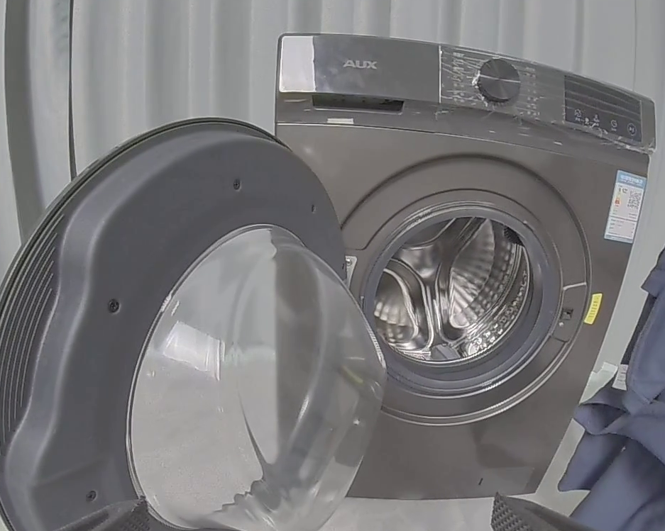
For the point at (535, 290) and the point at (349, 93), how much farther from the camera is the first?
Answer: 113 millimetres
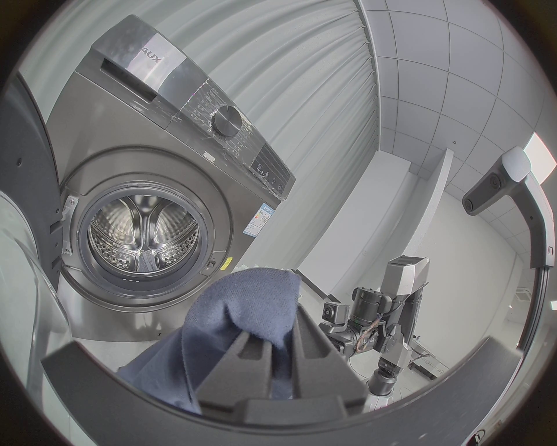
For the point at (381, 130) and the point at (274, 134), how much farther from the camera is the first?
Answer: 1184 millimetres
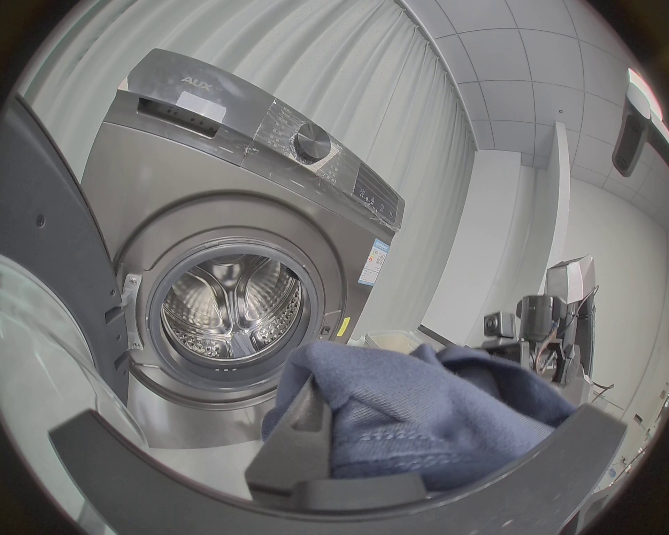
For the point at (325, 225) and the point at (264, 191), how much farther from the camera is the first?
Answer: 80 millimetres
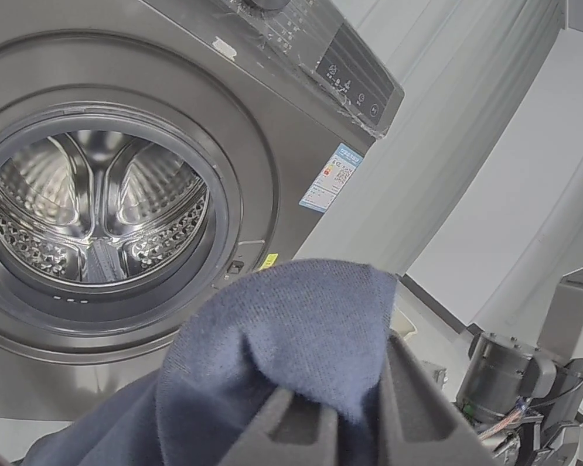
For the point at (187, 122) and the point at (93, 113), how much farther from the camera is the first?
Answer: 59 millimetres
